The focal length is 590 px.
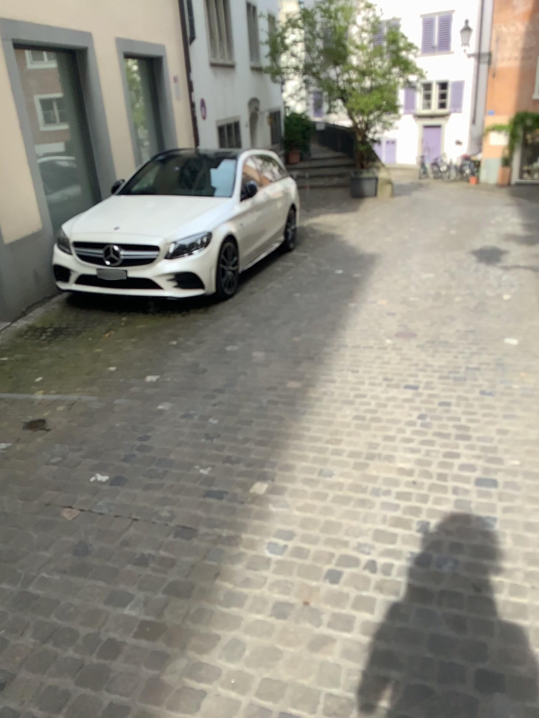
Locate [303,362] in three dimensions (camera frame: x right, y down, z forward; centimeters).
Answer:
(25, 8, 425)

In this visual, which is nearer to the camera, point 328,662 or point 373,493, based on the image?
point 328,662

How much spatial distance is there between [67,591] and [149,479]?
767 mm

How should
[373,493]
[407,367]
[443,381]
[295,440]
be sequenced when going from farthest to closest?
1. [407,367]
2. [443,381]
3. [295,440]
4. [373,493]

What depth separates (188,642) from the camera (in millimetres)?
1909

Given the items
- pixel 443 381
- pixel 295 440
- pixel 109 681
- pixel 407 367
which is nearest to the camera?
pixel 109 681

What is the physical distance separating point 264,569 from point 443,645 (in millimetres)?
680

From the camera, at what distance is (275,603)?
2.05 metres

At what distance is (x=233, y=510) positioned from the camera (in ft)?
8.48

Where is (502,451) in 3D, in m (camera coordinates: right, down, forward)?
(1.16, 0.50, 2.92)

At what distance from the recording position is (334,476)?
279 centimetres

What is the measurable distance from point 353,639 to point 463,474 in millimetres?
1132

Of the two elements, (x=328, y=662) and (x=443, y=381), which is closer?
(x=328, y=662)

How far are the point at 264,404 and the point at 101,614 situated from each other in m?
1.76

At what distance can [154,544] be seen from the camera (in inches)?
94.2

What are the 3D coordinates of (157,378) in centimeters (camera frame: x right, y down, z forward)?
(-77, 19, 411)

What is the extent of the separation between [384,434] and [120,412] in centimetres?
160

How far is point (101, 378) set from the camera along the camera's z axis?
4.20 meters

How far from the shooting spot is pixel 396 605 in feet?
6.61

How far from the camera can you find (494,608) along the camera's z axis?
1.98 metres

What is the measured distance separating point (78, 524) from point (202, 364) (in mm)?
1918

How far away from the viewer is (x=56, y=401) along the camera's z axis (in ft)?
12.7

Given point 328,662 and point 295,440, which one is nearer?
point 328,662
